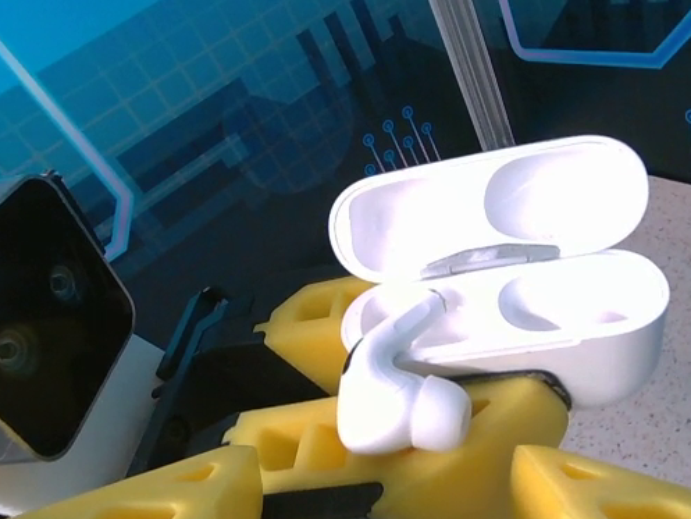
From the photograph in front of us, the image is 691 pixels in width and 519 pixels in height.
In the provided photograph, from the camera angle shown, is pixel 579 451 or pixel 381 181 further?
pixel 579 451

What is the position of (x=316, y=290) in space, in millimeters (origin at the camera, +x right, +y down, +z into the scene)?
(-7, 8, 136)

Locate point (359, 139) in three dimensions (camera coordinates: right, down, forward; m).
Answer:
(0.020, -0.169, 0.775)

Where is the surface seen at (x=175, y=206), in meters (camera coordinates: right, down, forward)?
(-0.210, -0.065, 0.689)

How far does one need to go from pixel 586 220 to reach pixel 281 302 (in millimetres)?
74

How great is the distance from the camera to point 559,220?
102 mm

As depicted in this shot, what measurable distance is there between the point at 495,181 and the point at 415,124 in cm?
73.6

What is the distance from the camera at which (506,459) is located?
0.096 m

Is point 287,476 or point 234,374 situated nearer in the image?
point 287,476

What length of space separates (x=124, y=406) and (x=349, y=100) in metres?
0.670

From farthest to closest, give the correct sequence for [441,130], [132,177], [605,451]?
[441,130]
[132,177]
[605,451]

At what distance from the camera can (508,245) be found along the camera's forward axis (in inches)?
4.07

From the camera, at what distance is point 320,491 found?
3.59 inches

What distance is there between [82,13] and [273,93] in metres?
0.221

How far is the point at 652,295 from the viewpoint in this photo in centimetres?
9.3

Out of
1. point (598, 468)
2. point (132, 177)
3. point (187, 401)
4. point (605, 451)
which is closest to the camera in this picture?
point (598, 468)

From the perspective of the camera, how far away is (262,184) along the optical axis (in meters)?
0.731

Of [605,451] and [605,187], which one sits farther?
[605,451]

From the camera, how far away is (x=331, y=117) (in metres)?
0.745

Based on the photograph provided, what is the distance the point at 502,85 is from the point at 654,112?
0.248 metres

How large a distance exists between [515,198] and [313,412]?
5.6cm

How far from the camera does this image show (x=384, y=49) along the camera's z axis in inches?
29.43

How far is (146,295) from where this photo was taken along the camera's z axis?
707 mm
